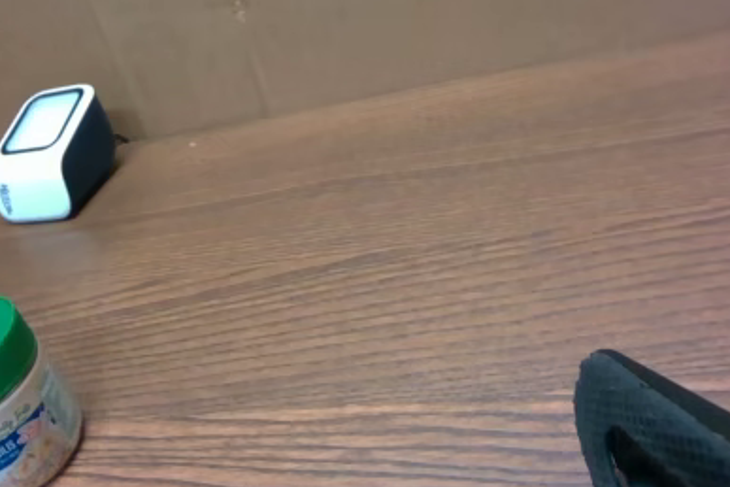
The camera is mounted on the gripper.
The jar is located 24.6 cm from the end effector's fingertips.
